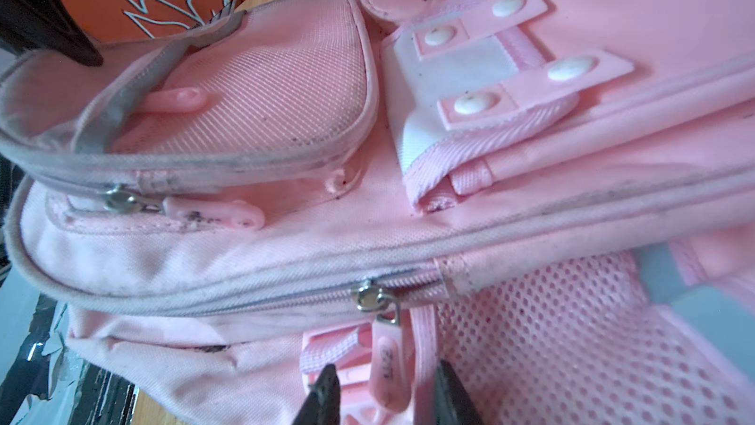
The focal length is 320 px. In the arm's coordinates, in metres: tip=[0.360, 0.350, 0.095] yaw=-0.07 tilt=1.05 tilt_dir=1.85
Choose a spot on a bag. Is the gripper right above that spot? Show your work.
Bag: at (611, 103)
Going straight down, the gripper lands at: (384, 378)
Gap right in the picture ≈ 0.076 m
Gap up in the picture ≈ 0.063 m
Picture right, in the arm's axes = (cos(yaw), sin(yaw)) = (cos(-0.07), sin(-0.07)) = (0.998, -0.070)
Picture up, in the arm's axes = (-sin(yaw), cos(yaw)) = (0.070, 0.998)
Move = gap right × picture right + gap up × picture up = 0.076 × (0.998, -0.070) + 0.063 × (0.070, 0.998) = (0.080, 0.058) m
Goal = tip + move = (0.360, 0.350) + (0.080, 0.058) = (0.440, 0.408) m
Length of the move = √(0.080² + 0.058²) = 0.099 m
Lined up (within 0.02 m)? 0.099 ≥ 0.02, so no
